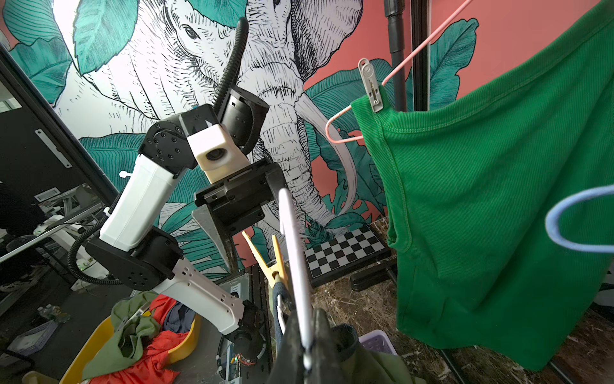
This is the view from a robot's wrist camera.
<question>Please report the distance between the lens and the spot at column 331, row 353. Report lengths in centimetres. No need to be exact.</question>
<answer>7</answer>
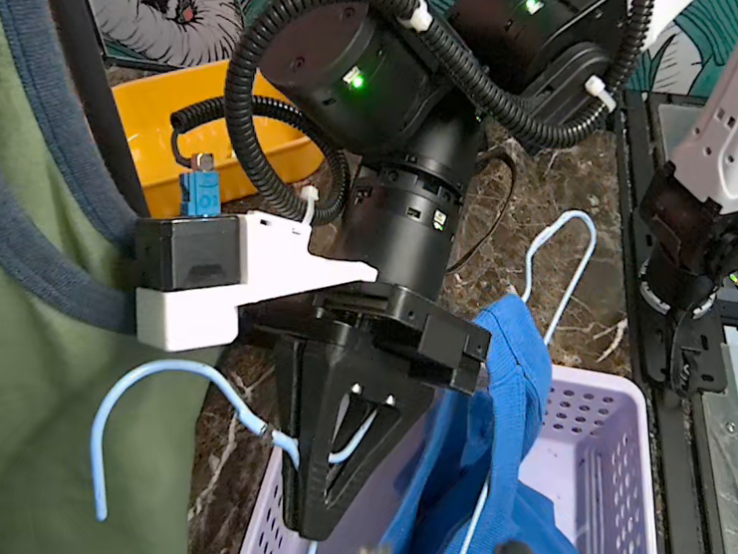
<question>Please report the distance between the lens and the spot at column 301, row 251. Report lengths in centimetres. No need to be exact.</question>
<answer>28</answer>
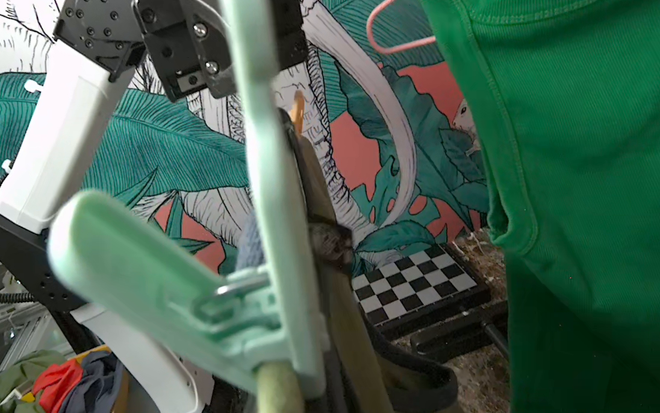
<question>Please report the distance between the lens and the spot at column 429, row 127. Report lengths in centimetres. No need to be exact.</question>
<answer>83</answer>
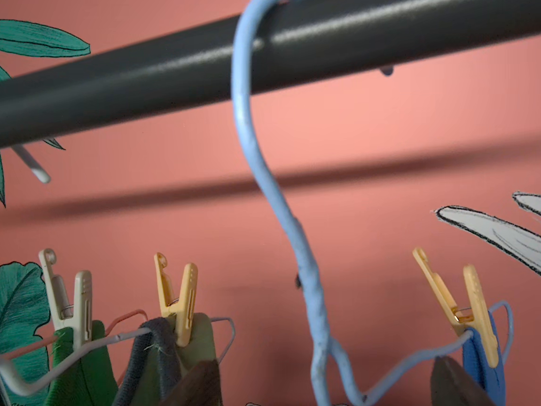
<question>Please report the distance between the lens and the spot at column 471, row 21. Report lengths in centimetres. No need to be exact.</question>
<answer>6</answer>
